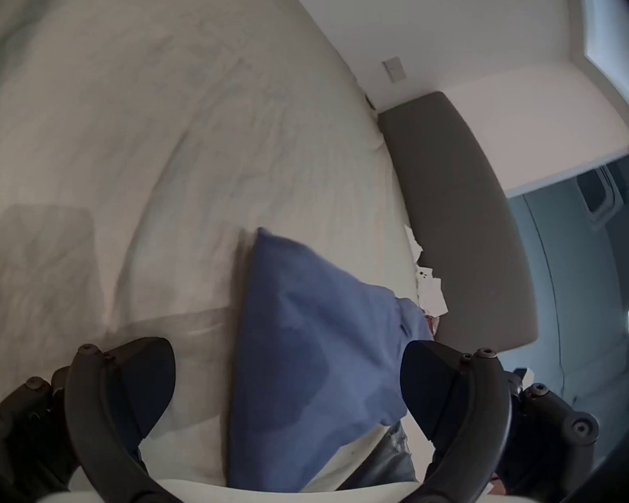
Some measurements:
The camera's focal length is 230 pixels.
Pixel column 186, row 315 vs pixel column 238, row 196, which is nearer the lens?

pixel column 186, row 315

camera to pixel column 422, row 60 longer than camera to pixel column 362, row 213? Answer yes or no.

yes

How far back from the lens is pixel column 452, row 90?

approximately 1.099 meters

Of pixel column 256, row 216 and pixel column 301, row 83, which is a longer way from the camera?

pixel column 301, row 83

Distance, pixel column 238, row 196 to pixel column 362, row 213?

approximately 0.279 meters

